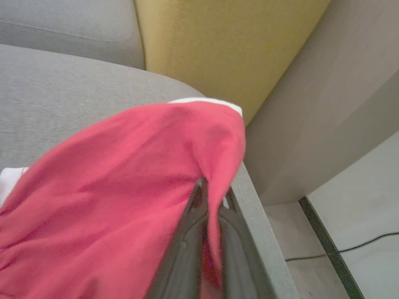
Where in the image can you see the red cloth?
(109, 199)

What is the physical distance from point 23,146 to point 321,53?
49.5 centimetres

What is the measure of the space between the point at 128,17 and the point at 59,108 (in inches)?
15.46

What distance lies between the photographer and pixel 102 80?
278 mm

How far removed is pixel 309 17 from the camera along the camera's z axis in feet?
1.251

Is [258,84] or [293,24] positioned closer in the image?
[293,24]

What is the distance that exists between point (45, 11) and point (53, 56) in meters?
0.187

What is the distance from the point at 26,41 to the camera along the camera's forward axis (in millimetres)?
363

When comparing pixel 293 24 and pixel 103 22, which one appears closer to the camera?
pixel 293 24

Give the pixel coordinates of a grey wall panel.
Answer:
(338, 104)

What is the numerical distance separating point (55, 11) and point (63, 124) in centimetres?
32.4

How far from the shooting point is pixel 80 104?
23.0 cm

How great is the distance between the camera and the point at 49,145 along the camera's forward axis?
181mm

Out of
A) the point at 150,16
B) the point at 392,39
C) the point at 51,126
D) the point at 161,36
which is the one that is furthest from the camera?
the point at 150,16

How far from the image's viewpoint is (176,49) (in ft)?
1.341

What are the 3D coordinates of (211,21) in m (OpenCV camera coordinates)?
(0.020, -0.218, 0.363)

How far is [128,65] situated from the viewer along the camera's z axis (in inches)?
17.97

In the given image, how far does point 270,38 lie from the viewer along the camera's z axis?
0.393m

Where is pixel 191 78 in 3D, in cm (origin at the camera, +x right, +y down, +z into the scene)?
(-1.7, -14.6, 43.7)
